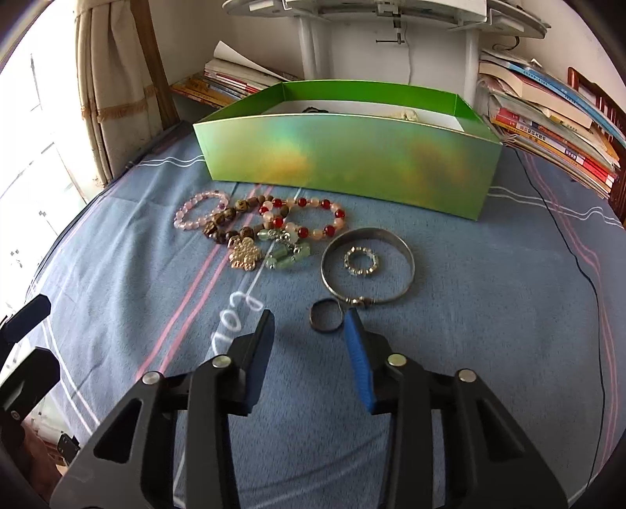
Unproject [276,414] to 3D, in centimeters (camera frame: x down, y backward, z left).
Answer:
(7.8, -9.9, 1.6)

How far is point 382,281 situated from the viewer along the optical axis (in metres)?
0.144

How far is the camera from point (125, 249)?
0.193 meters

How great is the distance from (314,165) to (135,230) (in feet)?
0.650

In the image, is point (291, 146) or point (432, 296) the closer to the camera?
point (432, 296)

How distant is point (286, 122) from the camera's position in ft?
0.552

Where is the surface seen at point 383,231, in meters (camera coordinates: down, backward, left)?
(-0.017, -0.164, -0.052)

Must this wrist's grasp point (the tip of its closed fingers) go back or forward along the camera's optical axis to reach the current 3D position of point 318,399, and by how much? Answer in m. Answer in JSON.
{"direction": "back", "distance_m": 0.027}

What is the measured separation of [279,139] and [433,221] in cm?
14.2

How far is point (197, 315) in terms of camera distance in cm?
14.0

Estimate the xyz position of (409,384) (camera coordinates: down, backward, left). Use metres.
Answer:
(0.040, -0.062, -0.031)

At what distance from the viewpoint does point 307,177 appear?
205mm

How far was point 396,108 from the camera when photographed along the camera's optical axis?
284 millimetres

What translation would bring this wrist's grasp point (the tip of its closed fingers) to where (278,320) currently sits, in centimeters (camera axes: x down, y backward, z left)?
(0.1, -0.5, 1.9)

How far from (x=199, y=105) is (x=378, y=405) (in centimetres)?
63.9

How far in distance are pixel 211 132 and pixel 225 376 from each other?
21.5 centimetres

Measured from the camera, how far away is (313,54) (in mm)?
379

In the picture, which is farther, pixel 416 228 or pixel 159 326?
pixel 416 228

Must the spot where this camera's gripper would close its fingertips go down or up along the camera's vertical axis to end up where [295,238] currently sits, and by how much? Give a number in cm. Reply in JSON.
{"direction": "up", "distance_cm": 4.8}

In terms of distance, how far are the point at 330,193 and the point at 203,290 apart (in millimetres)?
133

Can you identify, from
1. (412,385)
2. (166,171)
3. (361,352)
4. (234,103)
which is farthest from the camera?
(166,171)

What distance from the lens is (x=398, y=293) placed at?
13.5cm

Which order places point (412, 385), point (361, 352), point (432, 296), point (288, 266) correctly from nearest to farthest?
point (412, 385) < point (361, 352) < point (432, 296) < point (288, 266)

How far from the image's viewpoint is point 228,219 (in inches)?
7.90

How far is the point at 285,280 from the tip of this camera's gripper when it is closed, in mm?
35

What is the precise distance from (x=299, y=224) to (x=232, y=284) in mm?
69

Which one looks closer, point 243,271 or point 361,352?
point 361,352
